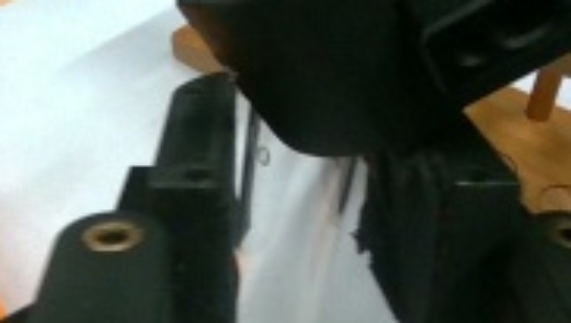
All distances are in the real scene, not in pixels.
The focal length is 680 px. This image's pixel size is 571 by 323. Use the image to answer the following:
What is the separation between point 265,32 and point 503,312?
3.9 centimetres

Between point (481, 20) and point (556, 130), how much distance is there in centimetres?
23.8

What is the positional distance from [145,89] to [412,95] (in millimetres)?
270

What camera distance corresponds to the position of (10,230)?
26.3cm

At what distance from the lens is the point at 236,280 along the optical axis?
8.6 cm

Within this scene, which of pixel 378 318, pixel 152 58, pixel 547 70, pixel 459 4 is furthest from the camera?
pixel 152 58

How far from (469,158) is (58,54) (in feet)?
1.020

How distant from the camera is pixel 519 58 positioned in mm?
70

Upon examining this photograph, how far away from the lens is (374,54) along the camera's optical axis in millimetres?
66

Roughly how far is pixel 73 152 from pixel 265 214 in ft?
0.750

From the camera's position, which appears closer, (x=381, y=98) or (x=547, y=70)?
(x=381, y=98)

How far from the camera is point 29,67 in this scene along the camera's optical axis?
0.339 metres

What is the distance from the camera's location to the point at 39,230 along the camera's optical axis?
0.263 meters

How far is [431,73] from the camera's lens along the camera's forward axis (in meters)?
0.067

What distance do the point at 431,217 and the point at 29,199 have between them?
0.771 feet

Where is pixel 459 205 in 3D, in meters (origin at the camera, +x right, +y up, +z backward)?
(0.018, -0.004, -0.071)

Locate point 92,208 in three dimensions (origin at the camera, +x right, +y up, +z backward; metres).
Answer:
(-0.078, -0.019, -0.271)

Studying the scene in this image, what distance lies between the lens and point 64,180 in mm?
283

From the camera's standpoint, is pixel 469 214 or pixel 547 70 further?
pixel 547 70

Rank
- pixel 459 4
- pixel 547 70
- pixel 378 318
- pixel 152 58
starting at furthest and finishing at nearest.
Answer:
pixel 152 58 > pixel 547 70 > pixel 378 318 > pixel 459 4

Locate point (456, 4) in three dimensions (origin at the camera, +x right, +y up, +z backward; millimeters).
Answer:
(15, 14, -61)

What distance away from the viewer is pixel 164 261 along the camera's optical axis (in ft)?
0.217
